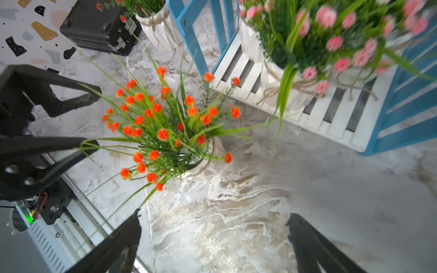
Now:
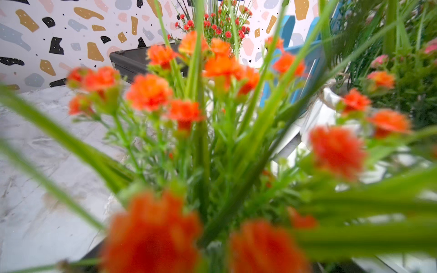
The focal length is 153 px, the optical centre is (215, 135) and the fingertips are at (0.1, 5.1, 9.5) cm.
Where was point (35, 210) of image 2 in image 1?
[111, 161]
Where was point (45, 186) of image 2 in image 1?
[107, 150]
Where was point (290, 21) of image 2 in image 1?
out of view
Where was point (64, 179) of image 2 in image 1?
[112, 143]
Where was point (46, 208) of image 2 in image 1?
[115, 158]
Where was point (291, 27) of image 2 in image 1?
out of view
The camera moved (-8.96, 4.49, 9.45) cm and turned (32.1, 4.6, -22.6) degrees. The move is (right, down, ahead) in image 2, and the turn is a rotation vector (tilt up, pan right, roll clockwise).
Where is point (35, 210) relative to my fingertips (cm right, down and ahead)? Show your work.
Match in image 1: (111, 161)
Lens distortion: small, but non-square pixels can throw off triangulation
Depth ≈ 16.7 cm
Right of the camera ≈ -19.7 cm
Down from the camera ≈ 7.7 cm
From the fingertips = (right, down, depth) − fingertips = (-19.7, 7.7, 16.7) − (0.1, 5.1, 9.5) = (-19.8, 2.6, 7.2) cm
If I closed now, would that point be between the fingertips? no
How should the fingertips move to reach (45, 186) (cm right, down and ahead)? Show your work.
Match in image 1: (107, 150)
Lens distortion: small
With the camera's turn undone = (107, 150) rotated by (-32.1, -4.6, 22.6) degrees = (53, 192)
Disparity in x = 53 − 45 = 8 px, too small to triangulate
Depth ≈ 18.6 cm
Right of the camera ≈ -20.6 cm
Down from the camera ≈ 5.8 cm
From the fingertips = (right, down, depth) − fingertips = (-20.6, 5.8, 18.6) − (0.1, 5.1, 9.5) = (-20.7, 0.7, 9.1) cm
If I closed now, would that point be between the fingertips? no
